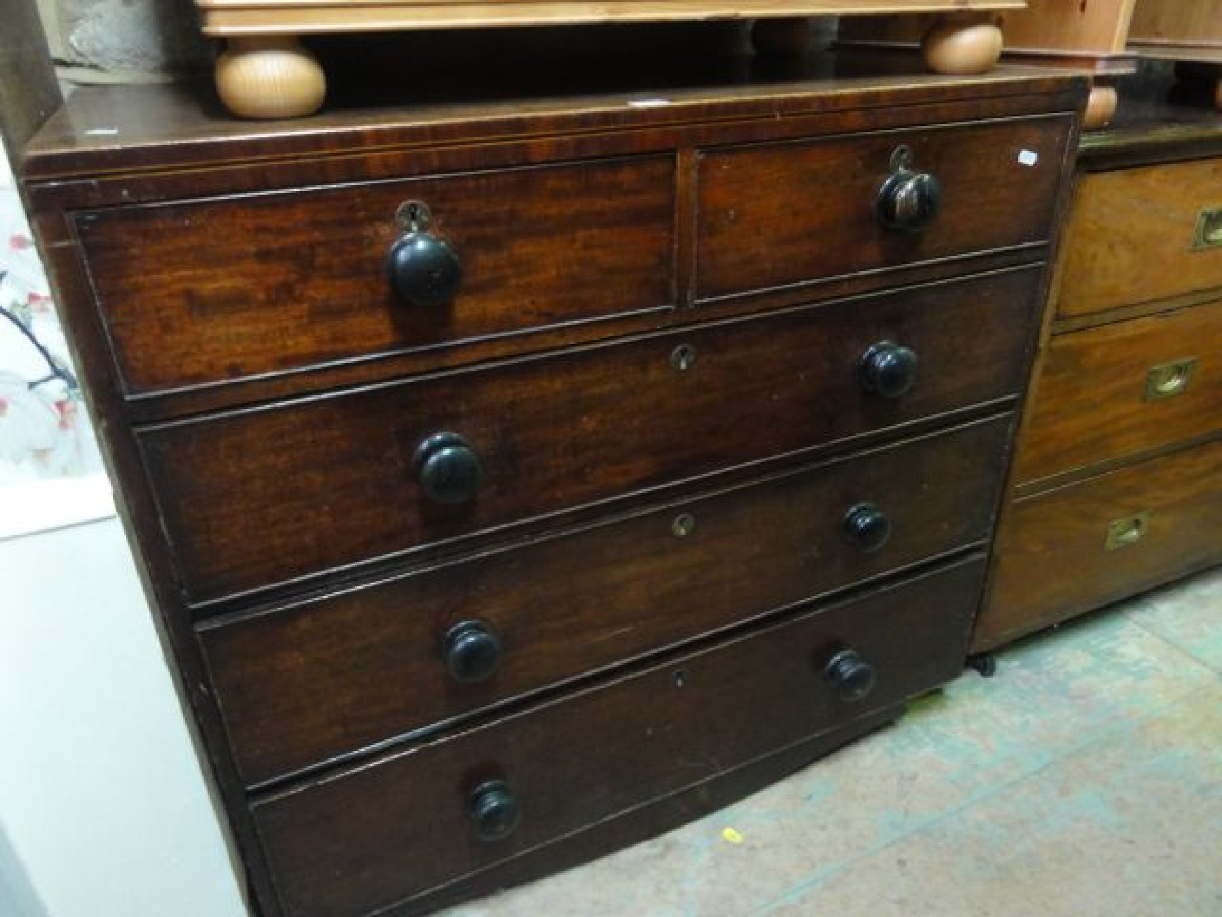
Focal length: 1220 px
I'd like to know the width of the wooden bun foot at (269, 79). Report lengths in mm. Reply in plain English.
I'd say 100 mm.

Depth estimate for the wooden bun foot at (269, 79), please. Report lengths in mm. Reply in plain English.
Its depth is about 1106 mm.

